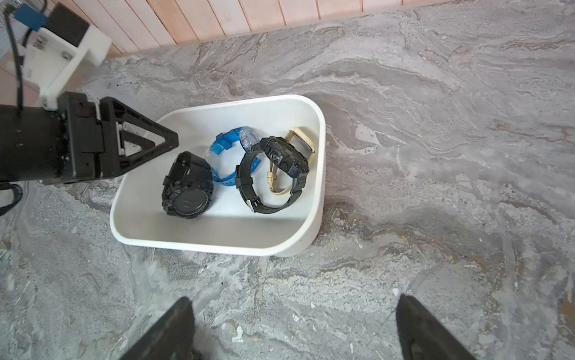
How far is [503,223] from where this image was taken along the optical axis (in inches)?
8.85

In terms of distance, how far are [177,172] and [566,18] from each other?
0.51 meters

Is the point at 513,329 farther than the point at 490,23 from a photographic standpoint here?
No

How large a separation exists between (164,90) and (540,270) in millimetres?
584

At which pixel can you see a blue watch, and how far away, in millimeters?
(221,147), 351 millimeters

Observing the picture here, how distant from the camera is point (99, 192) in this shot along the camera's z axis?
434mm

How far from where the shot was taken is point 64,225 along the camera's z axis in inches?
16.83

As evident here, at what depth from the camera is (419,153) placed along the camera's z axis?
10.86 inches

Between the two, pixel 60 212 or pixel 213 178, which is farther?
pixel 60 212

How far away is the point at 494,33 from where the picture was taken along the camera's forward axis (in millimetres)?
305

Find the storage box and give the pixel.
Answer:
(224, 245)

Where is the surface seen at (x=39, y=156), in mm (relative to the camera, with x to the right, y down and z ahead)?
(-190, -17, 203)

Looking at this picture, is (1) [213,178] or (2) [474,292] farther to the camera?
(1) [213,178]

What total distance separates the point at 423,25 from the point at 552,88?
17.2 centimetres

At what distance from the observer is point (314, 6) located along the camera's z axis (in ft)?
1.43

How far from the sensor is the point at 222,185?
1.134 feet

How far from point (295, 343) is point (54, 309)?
1.108 ft

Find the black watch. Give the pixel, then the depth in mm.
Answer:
(188, 191), 298 mm

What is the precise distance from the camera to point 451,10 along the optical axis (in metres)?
0.34

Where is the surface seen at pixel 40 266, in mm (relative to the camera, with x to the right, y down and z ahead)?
(-369, 119, 405)
